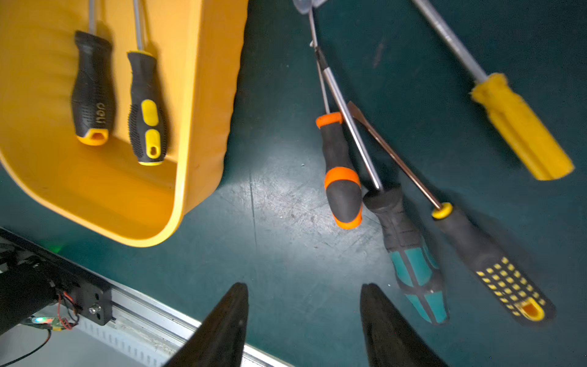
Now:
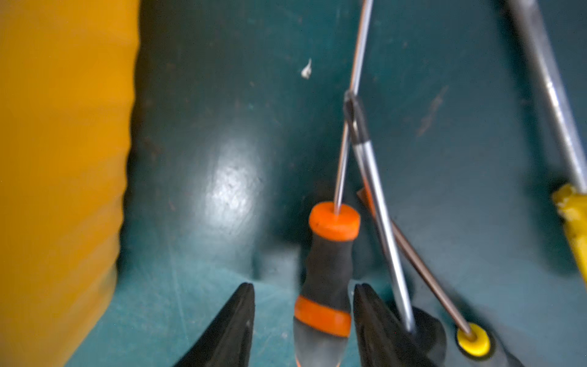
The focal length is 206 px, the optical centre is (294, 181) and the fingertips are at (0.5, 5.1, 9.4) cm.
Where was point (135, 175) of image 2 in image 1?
[236, 109]
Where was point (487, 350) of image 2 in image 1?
[448, 213]
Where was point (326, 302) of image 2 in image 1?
[333, 163]
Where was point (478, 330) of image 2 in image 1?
[445, 204]
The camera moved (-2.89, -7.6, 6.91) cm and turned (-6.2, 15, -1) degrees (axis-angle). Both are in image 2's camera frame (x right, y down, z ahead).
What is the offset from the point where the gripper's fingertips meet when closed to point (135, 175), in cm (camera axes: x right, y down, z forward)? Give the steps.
In image 1: (236, 109)
Lens distortion: small, but non-square pixels can throw off triangulation
Estimated depth ≈ 8.6 cm
Right of the camera = (x − centre x) × depth ÷ focal length = (135 − 294) × 8.6 ÷ 206 = -6.6 cm
Down from the camera = (y − centre y) × depth ÷ focal length = (175 − 181) × 8.6 ÷ 206 = -0.3 cm
From the fingertips = (right, down, depth) − fingertips = (-6.6, -0.3, 8.6) − (0.5, 5.1, 9.4) = (-7.1, -5.4, -0.8) cm
Between the fingers? no
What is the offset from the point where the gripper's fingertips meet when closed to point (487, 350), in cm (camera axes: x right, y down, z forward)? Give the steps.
In image 1: (448, 213)
Lens distortion: small
With the camera's turn undone = (448, 213) rotated by (6.2, -15, 1) degrees = (375, 189)
Shift in y = 189 − 350 = -161 px
Pixels from centre = 189 − 181 = 8 px
Depth = (focal length × move down − pixels from centre × move ahead) ÷ shift = (206 × (-7.6) − 8 × 6.91) ÷ (-161) = (-1565.6 − 55.28) ÷ (-161) = -1620.88 ÷ (-161) = 10.1 cm
Right of the camera ≈ 9.5 cm
Down from the camera ≈ 7.8 cm
From the fingertips = (right, down, depth) − fingertips = (9.5, 7.8, 10.1) − (0.5, 5.1, 9.4) = (9.0, 2.7, 0.7) cm
Between the fingers? no
